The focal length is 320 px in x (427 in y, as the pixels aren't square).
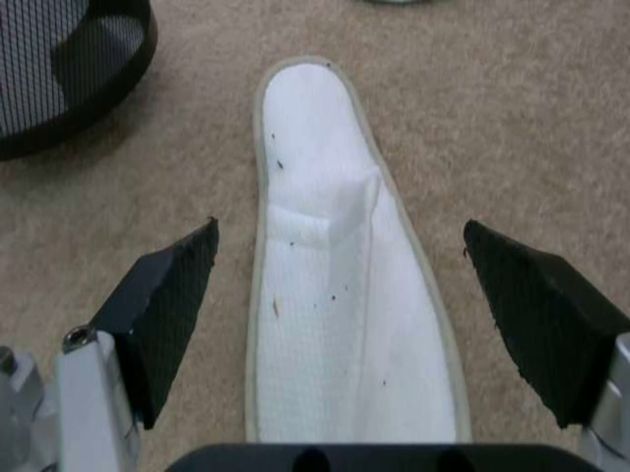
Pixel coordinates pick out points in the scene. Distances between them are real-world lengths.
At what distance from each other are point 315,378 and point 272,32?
25.8cm

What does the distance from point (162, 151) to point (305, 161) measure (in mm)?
126

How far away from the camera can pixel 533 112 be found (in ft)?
0.773

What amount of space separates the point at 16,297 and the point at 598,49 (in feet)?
1.512

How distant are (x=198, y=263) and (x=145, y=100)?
0.236 m

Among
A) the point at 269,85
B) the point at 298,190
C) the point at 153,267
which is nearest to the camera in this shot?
the point at 153,267

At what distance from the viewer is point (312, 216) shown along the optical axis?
0.190 metres

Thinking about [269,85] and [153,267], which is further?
[269,85]

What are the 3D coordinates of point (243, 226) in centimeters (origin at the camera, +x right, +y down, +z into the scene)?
(-4.9, -0.5, 21.3)

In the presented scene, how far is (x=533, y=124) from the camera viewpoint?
0.230 metres

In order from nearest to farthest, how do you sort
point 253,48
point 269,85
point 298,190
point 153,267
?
point 153,267, point 298,190, point 269,85, point 253,48

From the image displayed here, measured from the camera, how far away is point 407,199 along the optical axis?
21.2 centimetres

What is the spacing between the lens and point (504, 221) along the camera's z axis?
0.658ft

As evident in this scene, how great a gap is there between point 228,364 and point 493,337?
147mm

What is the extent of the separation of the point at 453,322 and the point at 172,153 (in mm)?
224

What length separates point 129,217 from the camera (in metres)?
0.225

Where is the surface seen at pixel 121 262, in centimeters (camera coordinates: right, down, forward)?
(-13.1, 1.4, 20.9)

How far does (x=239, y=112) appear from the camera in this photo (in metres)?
0.261

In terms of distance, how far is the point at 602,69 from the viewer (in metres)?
0.246

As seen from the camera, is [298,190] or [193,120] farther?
[193,120]

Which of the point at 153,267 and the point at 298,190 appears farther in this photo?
the point at 298,190

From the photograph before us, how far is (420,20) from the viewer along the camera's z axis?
0.934ft

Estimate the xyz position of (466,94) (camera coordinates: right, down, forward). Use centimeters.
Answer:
(12.2, -8.5, 24.9)
